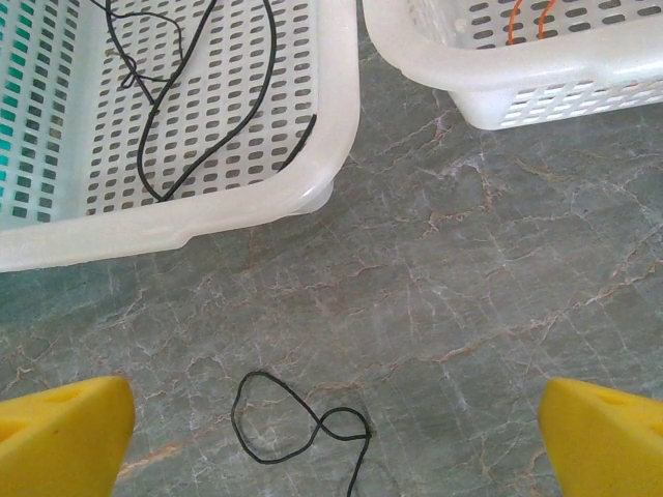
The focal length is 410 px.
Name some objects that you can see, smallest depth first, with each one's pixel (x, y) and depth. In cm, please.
white plastic basket: [593, 56], 10.9 cm
white plastic basket: [71, 192], 28.3 cm

